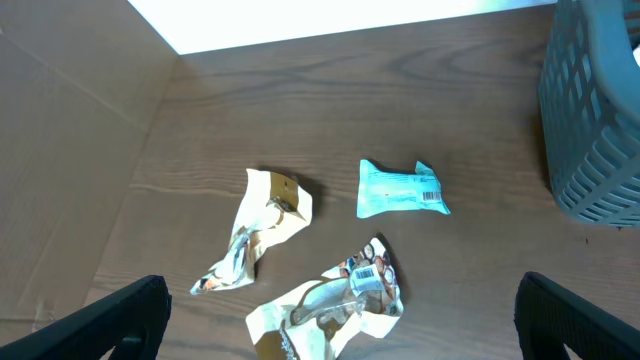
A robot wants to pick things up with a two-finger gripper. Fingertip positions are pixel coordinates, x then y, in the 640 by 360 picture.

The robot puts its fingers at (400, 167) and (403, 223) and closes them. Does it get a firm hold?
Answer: Yes

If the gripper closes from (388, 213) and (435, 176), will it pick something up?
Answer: No

